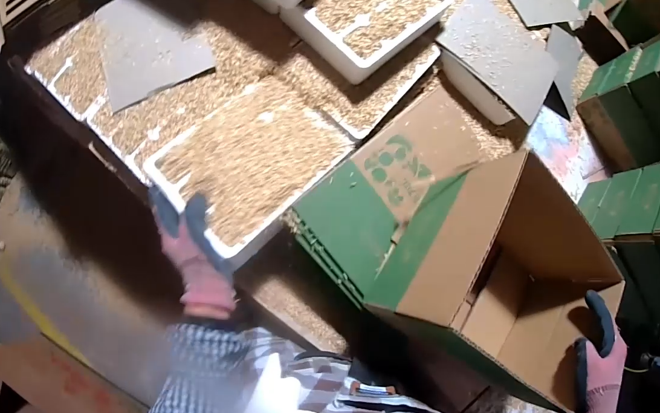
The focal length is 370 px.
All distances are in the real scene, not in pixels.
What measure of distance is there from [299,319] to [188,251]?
242 millimetres

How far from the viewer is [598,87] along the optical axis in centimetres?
65.6

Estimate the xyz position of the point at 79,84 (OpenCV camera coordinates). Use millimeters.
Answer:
(-415, -209, 493)

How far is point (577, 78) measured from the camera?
0.702 metres

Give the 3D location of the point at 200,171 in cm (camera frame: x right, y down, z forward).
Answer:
(-16.4, -4.4, 44.9)

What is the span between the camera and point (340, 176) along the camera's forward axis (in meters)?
0.465

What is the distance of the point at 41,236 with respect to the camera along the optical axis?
3.706 ft

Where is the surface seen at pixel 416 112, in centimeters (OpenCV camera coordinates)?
(11.9, -12.9, 48.8)

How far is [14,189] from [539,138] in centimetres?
182.1

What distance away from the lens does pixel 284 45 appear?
21.80 inches

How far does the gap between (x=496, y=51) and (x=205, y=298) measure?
626 millimetres

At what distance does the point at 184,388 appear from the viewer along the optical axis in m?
0.341

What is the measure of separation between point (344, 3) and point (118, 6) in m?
0.404

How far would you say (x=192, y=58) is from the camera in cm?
52.1

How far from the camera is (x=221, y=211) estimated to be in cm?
43.0

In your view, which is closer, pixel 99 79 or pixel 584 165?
pixel 99 79

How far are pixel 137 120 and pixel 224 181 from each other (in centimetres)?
20.1

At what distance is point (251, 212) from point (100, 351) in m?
1.102

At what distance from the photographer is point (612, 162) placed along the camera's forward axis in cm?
69.7
